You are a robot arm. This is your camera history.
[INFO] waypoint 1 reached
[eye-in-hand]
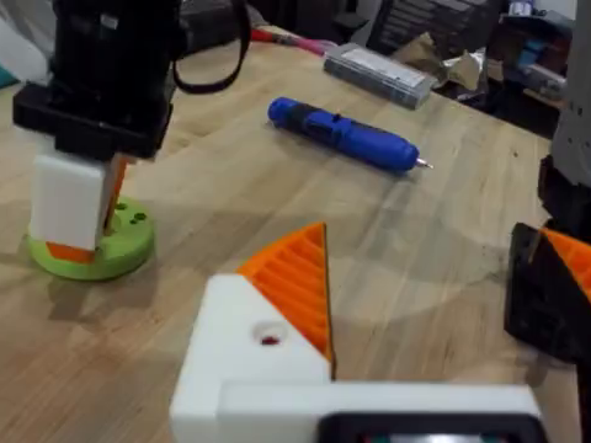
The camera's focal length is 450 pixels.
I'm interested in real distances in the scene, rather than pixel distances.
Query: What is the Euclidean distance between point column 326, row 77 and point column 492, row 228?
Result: 42.5 centimetres
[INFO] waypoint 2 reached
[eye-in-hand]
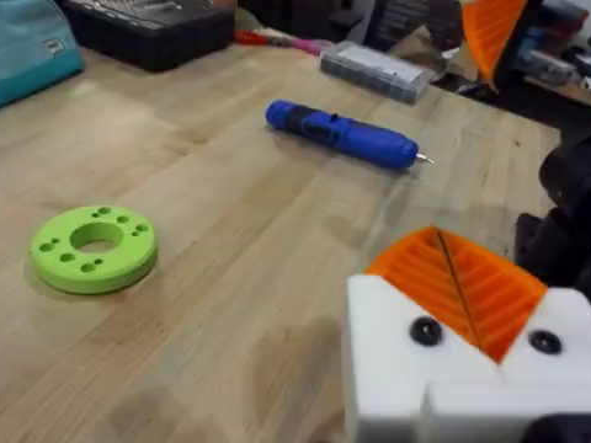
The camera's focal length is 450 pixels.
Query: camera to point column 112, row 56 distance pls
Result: 69.9 centimetres
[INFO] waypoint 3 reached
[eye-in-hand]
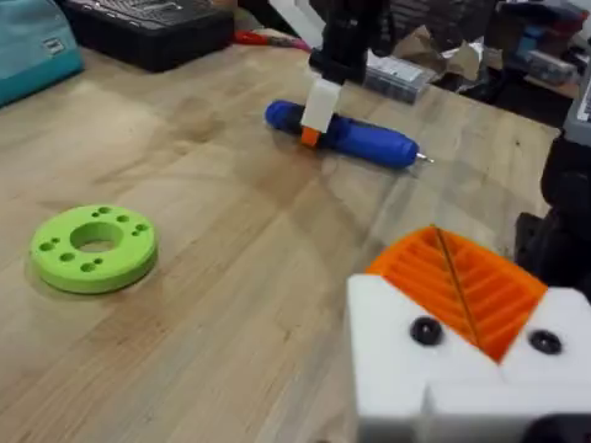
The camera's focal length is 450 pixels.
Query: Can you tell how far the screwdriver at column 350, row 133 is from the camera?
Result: 56.8 centimetres
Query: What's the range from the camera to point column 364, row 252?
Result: 43.9 centimetres
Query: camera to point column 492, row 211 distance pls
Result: 54.1 centimetres
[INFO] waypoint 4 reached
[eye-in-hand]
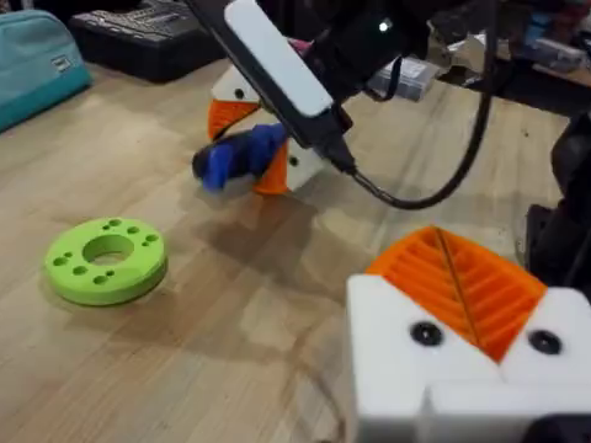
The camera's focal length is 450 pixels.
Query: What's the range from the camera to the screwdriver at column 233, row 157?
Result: 44.5 centimetres
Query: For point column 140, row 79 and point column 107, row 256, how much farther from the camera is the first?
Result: 31.0 centimetres
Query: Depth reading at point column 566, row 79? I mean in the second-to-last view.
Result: 158.5 centimetres
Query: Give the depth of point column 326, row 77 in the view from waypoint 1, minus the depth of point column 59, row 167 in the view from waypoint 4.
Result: 31.7 centimetres
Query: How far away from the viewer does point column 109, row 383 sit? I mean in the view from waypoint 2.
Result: 29.4 centimetres
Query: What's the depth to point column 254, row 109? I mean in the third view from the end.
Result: 65.3 centimetres
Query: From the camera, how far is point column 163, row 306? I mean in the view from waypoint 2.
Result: 34.7 centimetres
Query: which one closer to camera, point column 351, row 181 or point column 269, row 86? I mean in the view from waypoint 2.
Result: point column 351, row 181
